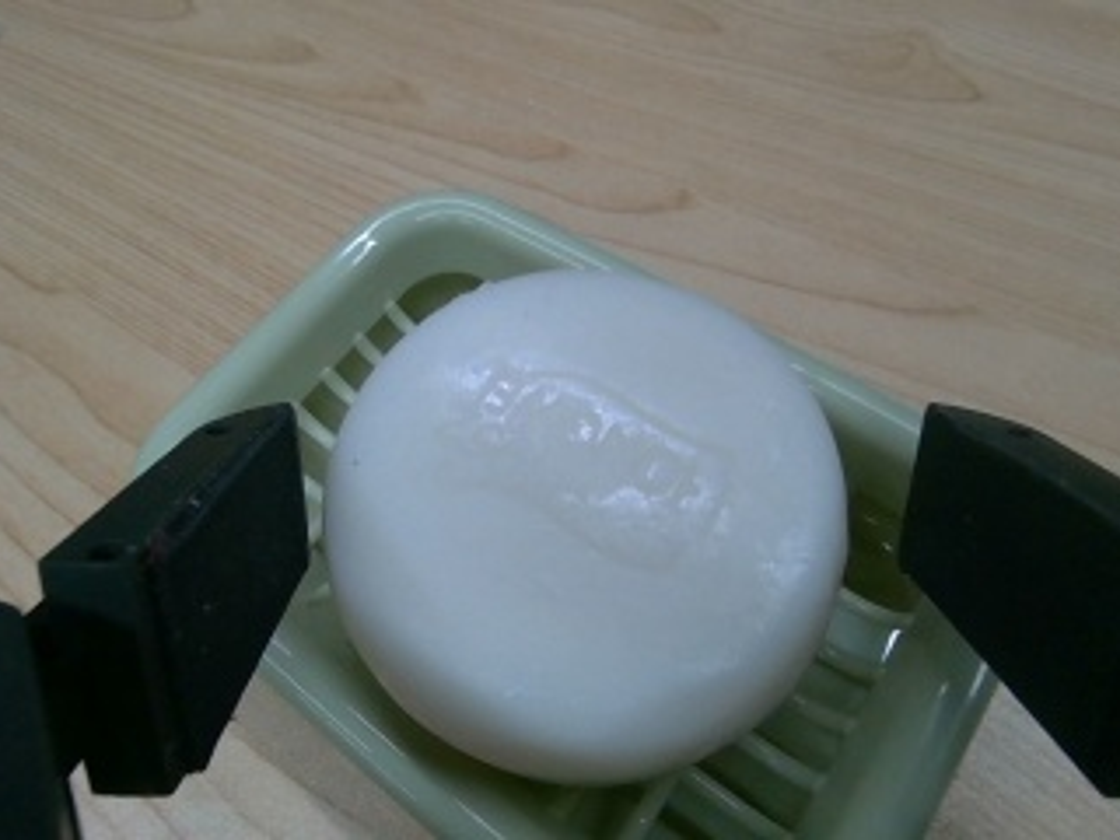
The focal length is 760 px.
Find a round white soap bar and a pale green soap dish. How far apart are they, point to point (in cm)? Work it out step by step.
Round white soap bar: pixel (586, 498), depth ≈ 8.8 cm
Pale green soap dish: pixel (838, 771), depth ≈ 9.6 cm
Difference across the image ≈ 4.8 cm
Depth difference = 9.6 - 8.8 = 0.8 cm
Distance = √(difference across the image² + depth difference²) = √(4.8² + 0.8²) = 4.9 cm
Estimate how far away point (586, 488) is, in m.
0.089
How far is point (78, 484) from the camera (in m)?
0.157
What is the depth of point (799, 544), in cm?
8.5
